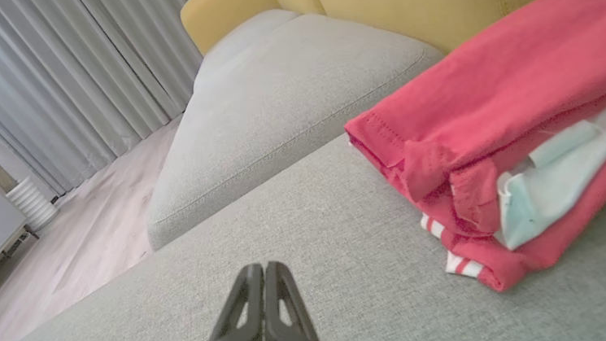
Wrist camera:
(1) Depth check: which is nearer the camera, the garment at (x=568, y=115) or the surface at (x=6, y=291)? Answer in a sentence.
Solution: Checking the garment at (x=568, y=115) against the surface at (x=6, y=291), the one with less depth is the garment at (x=568, y=115).
(2) Not the pixel distance, the real one: how far is the surface at (x=121, y=6) from the surface at (x=281, y=161)? Answer in a sentence.
Solution: Going straight from the surface at (x=121, y=6) to the surface at (x=281, y=161) covers 334 centimeters.
(3) distance camera the surface at (x=121, y=6)
Answer in a sentence.
Solution: Along the camera's viewing axis, the surface at (x=121, y=6) is 334 centimeters out.
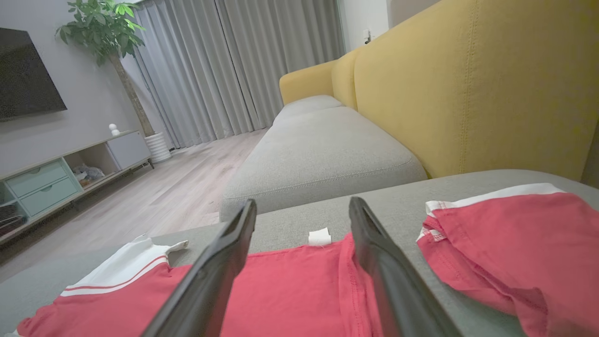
(4) Depth check: which is nearer the camera, the pale grey seat at (x=318, y=149) or the surface at (x=512, y=47)? Answer in a sentence.
Solution: Checking the pale grey seat at (x=318, y=149) against the surface at (x=512, y=47), the one with less depth is the surface at (x=512, y=47).
(5) Not the pixel distance, the real one: how far is the surface at (x=140, y=168) from the pale grey seat at (x=318, y=149)? Answer in a sentence.
Solution: Going straight from the surface at (x=140, y=168) to the pale grey seat at (x=318, y=149) covers 321 centimeters.
(6) distance camera the surface at (x=89, y=59)
Answer in a sentence.
Solution: Along the camera's viewing axis, the surface at (x=89, y=59) is 254 centimeters out.
